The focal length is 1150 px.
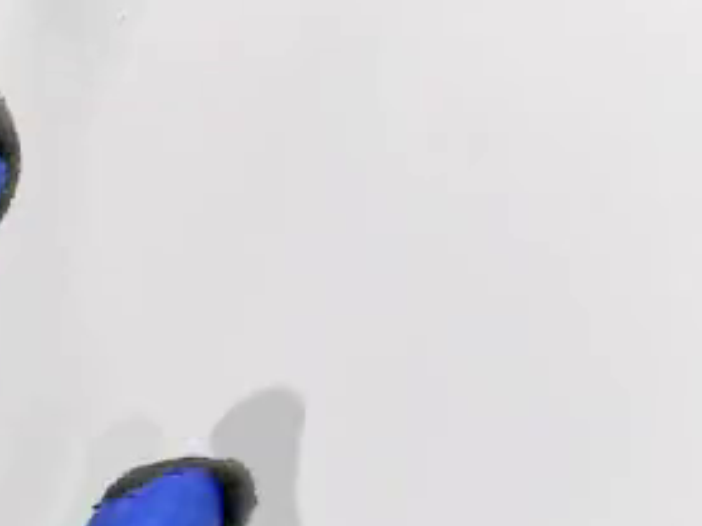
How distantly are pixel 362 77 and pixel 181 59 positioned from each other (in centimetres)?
5.1

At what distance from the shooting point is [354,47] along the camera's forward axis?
0.620ft

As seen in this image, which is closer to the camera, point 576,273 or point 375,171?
point 576,273

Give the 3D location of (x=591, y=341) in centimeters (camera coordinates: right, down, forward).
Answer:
(3.0, 1.0, 14.3)

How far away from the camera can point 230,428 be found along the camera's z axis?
183 millimetres

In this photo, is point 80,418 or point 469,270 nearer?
point 469,270

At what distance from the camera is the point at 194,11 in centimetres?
22.4

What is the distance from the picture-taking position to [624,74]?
0.152m

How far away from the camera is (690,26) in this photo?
0.148 metres

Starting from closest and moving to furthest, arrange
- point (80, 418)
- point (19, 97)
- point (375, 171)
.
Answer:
point (375, 171)
point (80, 418)
point (19, 97)

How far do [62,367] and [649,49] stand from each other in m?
0.126

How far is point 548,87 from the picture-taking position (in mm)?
160

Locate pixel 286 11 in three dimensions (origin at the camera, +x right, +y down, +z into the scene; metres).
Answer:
(-0.011, -0.044, 0.204)

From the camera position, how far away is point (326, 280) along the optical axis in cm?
17.7

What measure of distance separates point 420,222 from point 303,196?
0.086 ft

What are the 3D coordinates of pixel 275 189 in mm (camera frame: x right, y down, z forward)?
(-13, -12, 192)

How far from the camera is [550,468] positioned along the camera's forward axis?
0.464ft

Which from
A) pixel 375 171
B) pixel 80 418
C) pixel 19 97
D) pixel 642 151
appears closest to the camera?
pixel 642 151

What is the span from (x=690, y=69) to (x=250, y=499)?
0.284 ft

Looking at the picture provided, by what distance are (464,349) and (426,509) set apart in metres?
0.022

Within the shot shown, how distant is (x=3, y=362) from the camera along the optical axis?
237mm

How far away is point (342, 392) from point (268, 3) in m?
0.077
